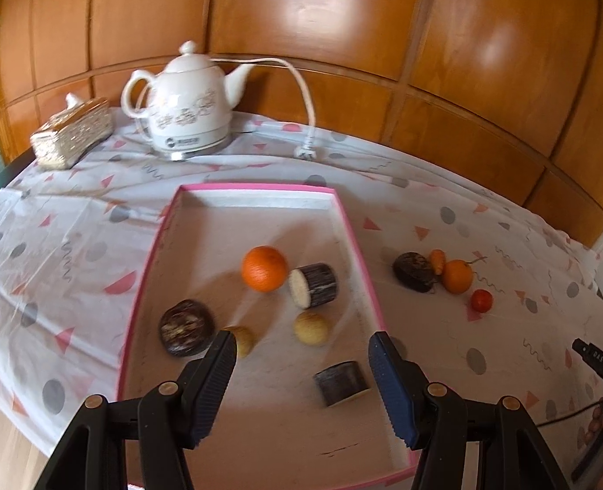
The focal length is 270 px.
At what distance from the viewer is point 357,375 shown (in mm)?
160

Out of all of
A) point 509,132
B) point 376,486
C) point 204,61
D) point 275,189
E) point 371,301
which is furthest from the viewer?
point 509,132

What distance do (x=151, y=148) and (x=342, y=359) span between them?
46.2 cm

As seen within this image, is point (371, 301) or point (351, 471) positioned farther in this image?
point (371, 301)

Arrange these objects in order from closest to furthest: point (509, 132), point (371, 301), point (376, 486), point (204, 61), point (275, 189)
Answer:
1. point (376, 486)
2. point (371, 301)
3. point (275, 189)
4. point (204, 61)
5. point (509, 132)

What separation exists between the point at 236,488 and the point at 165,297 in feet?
0.54

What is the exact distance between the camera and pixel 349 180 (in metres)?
0.37

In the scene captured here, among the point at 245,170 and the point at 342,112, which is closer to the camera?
the point at 245,170

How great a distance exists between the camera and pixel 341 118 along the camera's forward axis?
0.47 metres

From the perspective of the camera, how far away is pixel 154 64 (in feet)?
1.45

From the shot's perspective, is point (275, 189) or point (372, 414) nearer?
point (372, 414)

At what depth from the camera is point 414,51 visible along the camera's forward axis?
1.169ft

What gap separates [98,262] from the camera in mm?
230

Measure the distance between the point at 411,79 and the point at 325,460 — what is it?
21.53 inches

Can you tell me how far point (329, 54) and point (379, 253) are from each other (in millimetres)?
368

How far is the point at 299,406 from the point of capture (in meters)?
0.17

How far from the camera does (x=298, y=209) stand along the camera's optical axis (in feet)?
1.07

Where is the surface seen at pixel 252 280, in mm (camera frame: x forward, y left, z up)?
(215, 40, -29)

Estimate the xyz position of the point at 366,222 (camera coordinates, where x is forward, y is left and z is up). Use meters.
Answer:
(0.338, -0.083, 0.030)

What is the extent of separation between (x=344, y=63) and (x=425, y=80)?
0.491 ft

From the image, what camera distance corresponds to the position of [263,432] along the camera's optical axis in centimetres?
14.8

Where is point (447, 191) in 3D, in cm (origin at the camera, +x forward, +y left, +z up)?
(39.1, -23.9, 9.2)

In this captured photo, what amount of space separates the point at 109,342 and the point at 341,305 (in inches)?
8.17
